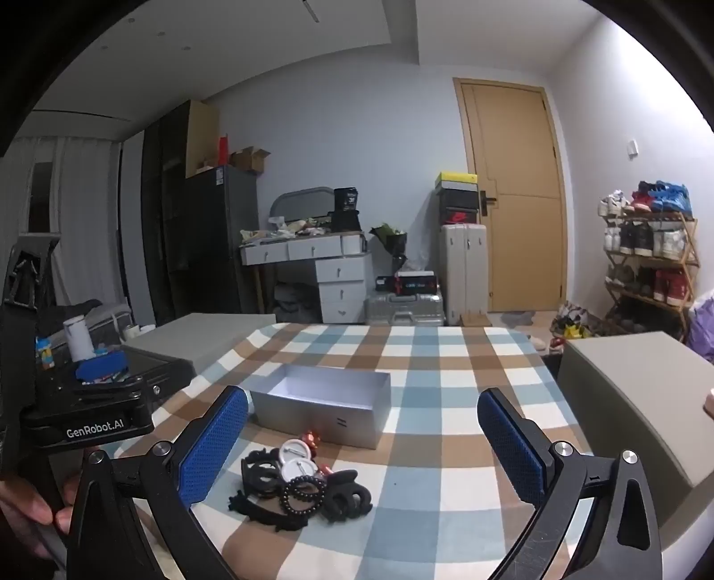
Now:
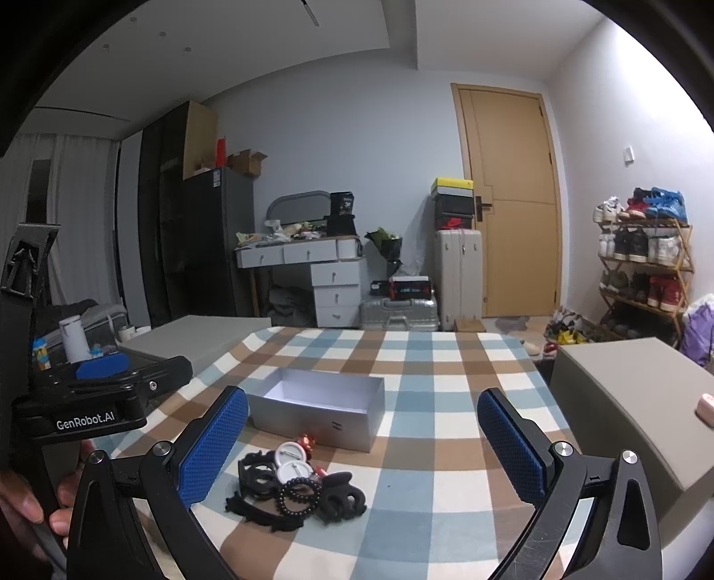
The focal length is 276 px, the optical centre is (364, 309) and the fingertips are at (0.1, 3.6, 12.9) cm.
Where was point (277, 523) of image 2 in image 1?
[281, 522]
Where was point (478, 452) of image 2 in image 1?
[486, 448]
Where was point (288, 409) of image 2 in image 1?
[292, 405]
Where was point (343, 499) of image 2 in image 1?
[348, 498]
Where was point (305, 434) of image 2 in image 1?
[310, 431]
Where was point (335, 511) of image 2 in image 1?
[340, 510]
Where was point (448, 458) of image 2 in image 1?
[455, 455]
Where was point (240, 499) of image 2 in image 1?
[243, 497]
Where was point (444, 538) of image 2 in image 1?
[450, 536]
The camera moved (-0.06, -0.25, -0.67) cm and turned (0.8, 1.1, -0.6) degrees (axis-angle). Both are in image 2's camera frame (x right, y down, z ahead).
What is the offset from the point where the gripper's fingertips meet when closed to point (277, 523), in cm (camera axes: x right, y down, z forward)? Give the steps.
Same point in image 1: (281, 522)
Lens distortion: too large to triangulate
Estimated depth ≈ 20.2 cm
Right of the camera ≈ -8.6 cm
Down from the camera ≈ 21.3 cm
From the fingertips = (right, down, depth) − fingertips = (-8.6, 21.3, 20.2) − (0.1, 3.6, 12.9) = (-8.7, 17.7, 7.3) cm
Between the fingers? no
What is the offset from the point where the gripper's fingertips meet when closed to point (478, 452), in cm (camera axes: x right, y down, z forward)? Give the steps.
Same point in image 1: (486, 448)
Lens distortion: too large to triangulate
Estimated depth ≈ 29.6 cm
Right of the camera ≈ 14.6 cm
Down from the camera ≈ 18.4 cm
From the fingertips = (right, down, depth) − fingertips = (14.6, 18.4, 29.6) − (0.1, 3.6, 12.9) = (14.5, 14.8, 16.7) cm
Between the fingers? no
